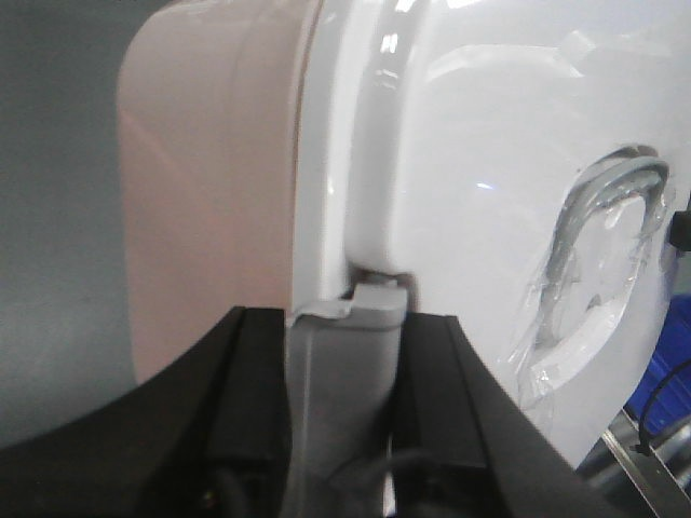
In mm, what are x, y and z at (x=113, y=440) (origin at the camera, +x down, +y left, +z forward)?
(26, 27, 67)

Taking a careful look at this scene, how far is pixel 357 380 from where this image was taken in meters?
0.102

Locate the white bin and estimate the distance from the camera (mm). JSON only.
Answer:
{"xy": [486, 162], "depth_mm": 130}

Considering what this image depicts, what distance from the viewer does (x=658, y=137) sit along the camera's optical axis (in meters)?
0.206

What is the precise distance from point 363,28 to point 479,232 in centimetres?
6.4

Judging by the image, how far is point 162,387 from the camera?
0.081m

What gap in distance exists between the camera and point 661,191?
23.1cm

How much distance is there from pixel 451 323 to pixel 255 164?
5.5 centimetres

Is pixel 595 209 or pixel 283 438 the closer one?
pixel 283 438

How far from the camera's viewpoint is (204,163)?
13.8cm

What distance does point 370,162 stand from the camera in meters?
0.109

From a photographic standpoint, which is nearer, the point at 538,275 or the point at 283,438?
the point at 283,438

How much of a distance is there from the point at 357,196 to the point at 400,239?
0.013m

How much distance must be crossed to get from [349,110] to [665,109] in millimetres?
154

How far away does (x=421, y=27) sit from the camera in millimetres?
104

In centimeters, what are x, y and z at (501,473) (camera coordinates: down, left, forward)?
(3.0, -2.1, 6.7)

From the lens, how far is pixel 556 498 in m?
0.062
